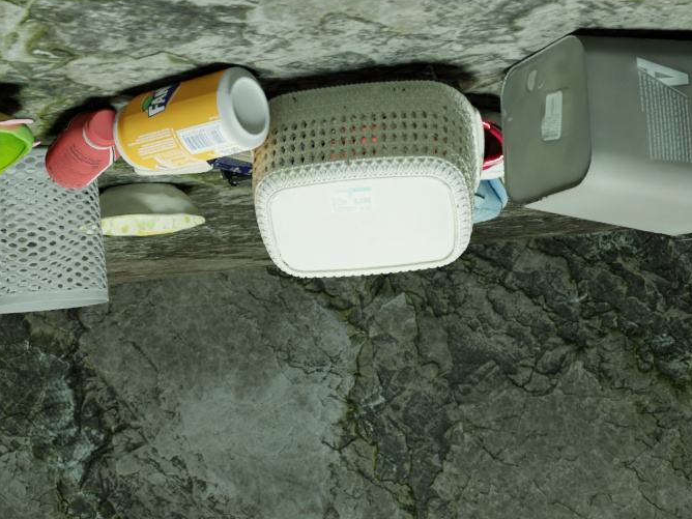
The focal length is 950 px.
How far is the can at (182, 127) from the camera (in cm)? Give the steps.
Edge pixels: (116, 147), (268, 105)
Real size parallel to the image plane ≈ 15.2 cm
Size in pixels = √((268 − 116)² + (147 − 105)²) = 158 px
Depth = focal length × real size / size in pixels = 950 × 15.2 / 158 = 91.4 cm
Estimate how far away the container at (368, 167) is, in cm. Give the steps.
Edge pixels: (252, 179), (480, 179)
Real size parallel to the image plane ≈ 23.2 cm
Size in pixels = 480 − 252 = 228 px
Depth = focal length × real size / size in pixels = 950 × 23.2 / 228 = 96.7 cm
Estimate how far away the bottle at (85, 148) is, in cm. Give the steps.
Edge pixels: (115, 112), (50, 177)
Real size parallel to the image plane ≈ 9.8 cm
Size in pixels = √((115 − 50)² + (177 − 112)²) = 92 px
Depth = focal length × real size / size in pixels = 950 × 9.8 / 92 = 101.2 cm
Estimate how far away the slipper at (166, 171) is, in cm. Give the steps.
Edge pixels: (134, 171), (212, 167)
Real size parallel to the image plane ≈ 9.1 cm
Size in pixels = √((212 − 134)² + (171 − 167)²) = 78 px
Depth = focal length × real size / size in pixels = 950 × 9.1 / 78 = 110.8 cm
